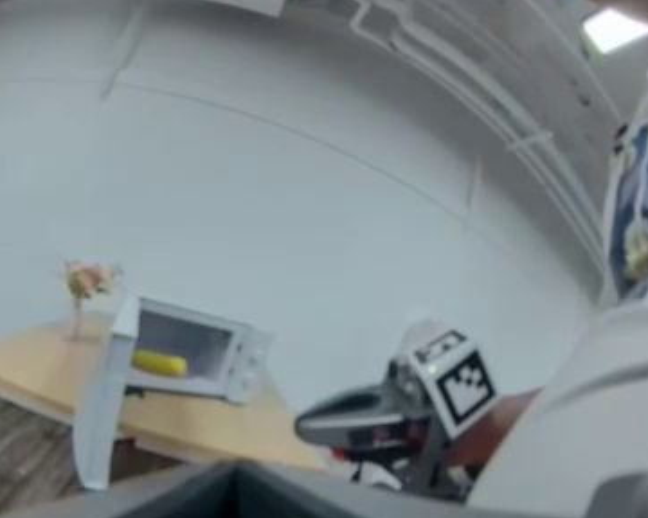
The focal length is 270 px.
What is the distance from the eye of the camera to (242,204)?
4.965 feet

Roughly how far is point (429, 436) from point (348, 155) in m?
1.811

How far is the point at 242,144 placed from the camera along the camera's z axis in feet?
5.111

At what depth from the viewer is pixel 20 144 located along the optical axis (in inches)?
39.64

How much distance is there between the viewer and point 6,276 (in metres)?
0.889

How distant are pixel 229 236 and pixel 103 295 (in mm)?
794

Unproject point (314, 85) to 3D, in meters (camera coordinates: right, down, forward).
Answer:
(-0.005, -1.177, 1.813)

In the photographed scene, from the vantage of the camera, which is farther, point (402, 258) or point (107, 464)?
point (402, 258)

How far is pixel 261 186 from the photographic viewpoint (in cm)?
157.2

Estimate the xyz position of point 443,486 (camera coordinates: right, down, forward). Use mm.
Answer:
(145, 221, 227)

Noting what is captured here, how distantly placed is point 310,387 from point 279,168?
135.9cm

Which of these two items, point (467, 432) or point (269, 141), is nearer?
point (467, 432)

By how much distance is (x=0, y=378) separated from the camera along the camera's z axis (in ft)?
0.850

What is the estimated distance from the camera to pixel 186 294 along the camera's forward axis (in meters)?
1.337

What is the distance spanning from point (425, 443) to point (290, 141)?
1733 millimetres

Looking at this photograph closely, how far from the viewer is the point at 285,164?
5.405 feet

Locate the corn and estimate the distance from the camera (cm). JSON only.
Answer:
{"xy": [161, 364], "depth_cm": 57.3}

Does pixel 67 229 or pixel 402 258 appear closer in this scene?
pixel 67 229
